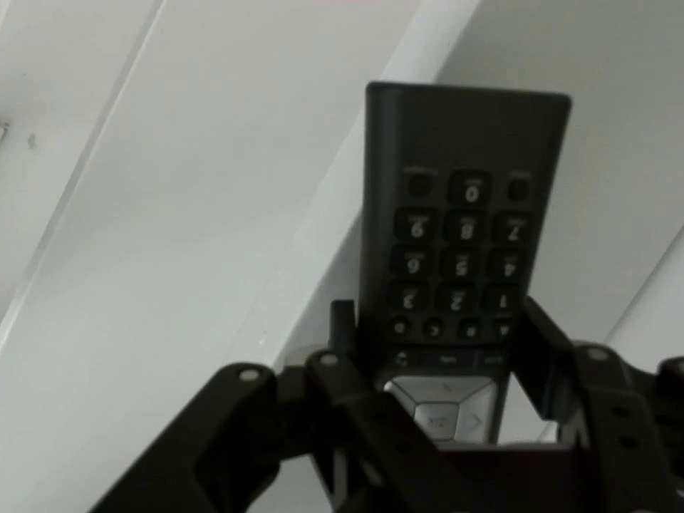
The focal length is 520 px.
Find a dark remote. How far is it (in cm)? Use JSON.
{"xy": [464, 141], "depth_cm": 12.2}
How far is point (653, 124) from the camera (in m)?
0.256
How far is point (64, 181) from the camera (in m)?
0.782
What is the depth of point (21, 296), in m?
0.409
